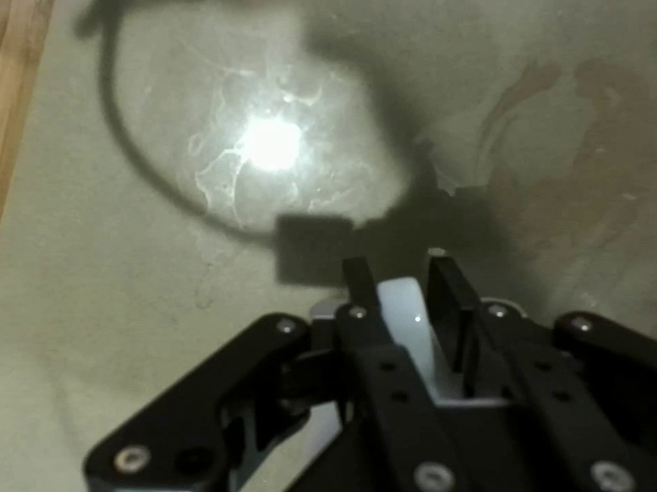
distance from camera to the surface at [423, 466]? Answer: 7.2 centimetres
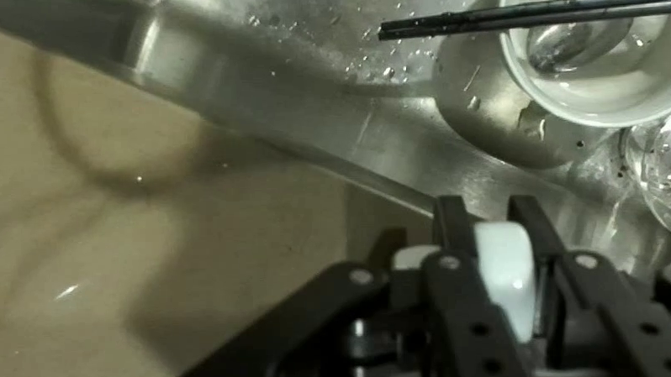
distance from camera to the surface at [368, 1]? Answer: 37.7 centimetres
